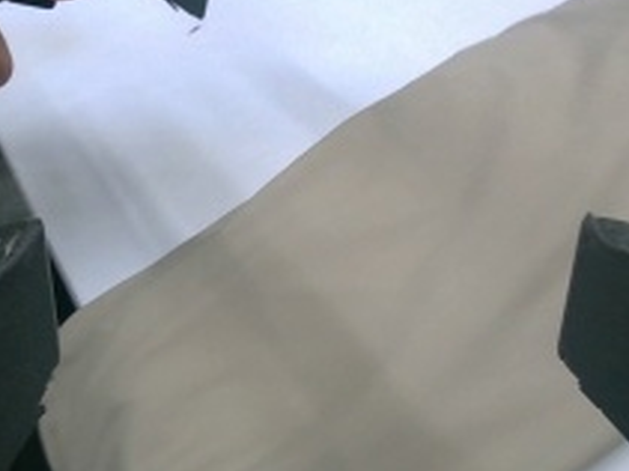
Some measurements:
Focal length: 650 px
- Who's closer to the camera, the point at [502, 329] or the point at [588, 78]? Use a full sentence.
- Of the point at [502, 329] and the point at [588, 78], nearest the camera position is the point at [502, 329].
- Compute the depth of the point at [335, 76] in camera coordinates. Use a full sentence.
- The image puts the point at [335, 76] at a depth of 33.9 centimetres.
- I'm trying to figure out if the point at [141, 70] or the point at [317, 132] is closer to the camera. Which? Use a full sentence.
- In the depth comparison of the point at [141, 70] and the point at [317, 132], the closer one is the point at [317, 132].
- Determine whether the point at [591, 123] is positioned at a distance of less than 20 centimetres from the camera.
- no
- Estimate the distance between the camera and the point at [129, 365]. Use a full sentence.
- The scene depth at the point at [129, 365] is 22.8 centimetres.
- What is the Euclidean distance between the point at [141, 70] and the point at [588, 78]? Use a full sentence.
- Measured in 3D, the distance from the point at [141, 70] to the point at [588, 78] is 23.3 centimetres.
- how far is it the point at [502, 329] to the point at [591, 123]
Use a full sentence.
- The 3D distance between the point at [502, 329] and the point at [591, 123] comes to 11.6 centimetres.
